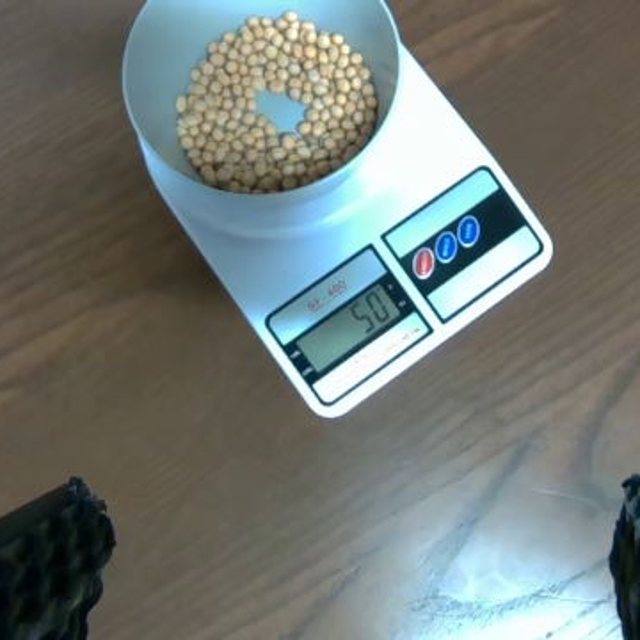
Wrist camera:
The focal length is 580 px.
Query: Find the display. Give the pixel, then the depth in inches. Format: JSON
Result: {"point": [365, 315], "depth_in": 12}
Query: distance from fingertips to the bowl at [258, 212] (inches)? Round it. Format: JSON
Result: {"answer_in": 7}
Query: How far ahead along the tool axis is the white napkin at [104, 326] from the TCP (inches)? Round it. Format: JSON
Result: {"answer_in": null}
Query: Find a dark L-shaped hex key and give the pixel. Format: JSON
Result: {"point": null}
